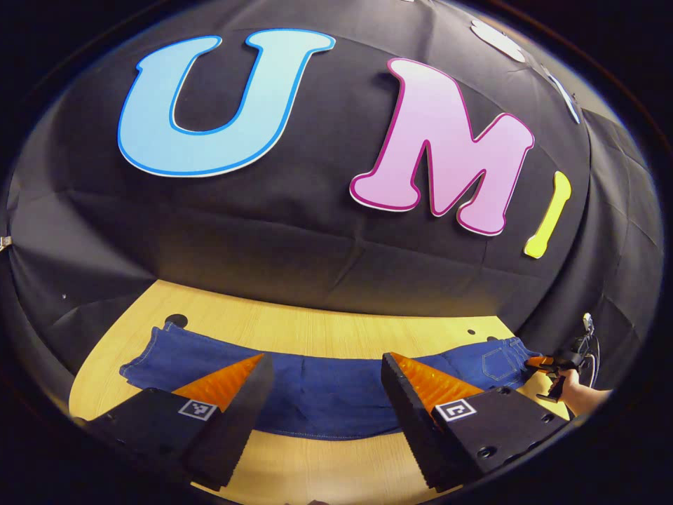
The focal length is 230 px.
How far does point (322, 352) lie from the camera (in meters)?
0.413

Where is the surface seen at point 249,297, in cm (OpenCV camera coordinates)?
(-20.5, 12.2, 49.4)

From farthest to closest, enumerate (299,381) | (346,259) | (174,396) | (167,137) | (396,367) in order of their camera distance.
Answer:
(346,259) > (299,381) > (167,137) > (396,367) > (174,396)

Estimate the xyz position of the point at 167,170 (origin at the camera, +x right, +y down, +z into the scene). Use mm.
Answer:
(-255, -144, 249)

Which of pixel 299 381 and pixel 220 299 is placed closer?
pixel 299 381

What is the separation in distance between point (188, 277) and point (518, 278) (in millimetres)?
903

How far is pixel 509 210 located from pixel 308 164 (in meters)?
0.424

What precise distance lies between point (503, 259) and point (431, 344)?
309mm

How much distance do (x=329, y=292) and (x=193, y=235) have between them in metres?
0.313

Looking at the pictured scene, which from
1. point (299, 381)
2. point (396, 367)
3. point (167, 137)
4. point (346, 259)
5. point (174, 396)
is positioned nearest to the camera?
point (174, 396)

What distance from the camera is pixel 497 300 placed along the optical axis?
1.876 feet

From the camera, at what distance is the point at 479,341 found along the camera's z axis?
515mm

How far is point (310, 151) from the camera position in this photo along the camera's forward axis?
11.52 inches

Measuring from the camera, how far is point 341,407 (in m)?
0.283

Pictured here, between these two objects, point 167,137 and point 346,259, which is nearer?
point 167,137

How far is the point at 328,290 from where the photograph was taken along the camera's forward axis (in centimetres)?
48.3

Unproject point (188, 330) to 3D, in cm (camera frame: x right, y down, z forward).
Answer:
(-30.3, 18.1, 36.0)

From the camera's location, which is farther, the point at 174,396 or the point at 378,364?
the point at 378,364

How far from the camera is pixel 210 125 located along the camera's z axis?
0.232 m

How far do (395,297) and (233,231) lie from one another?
1.292 ft

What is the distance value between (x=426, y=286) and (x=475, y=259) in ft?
0.460

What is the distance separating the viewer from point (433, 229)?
0.394 meters

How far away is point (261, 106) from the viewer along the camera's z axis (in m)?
0.234
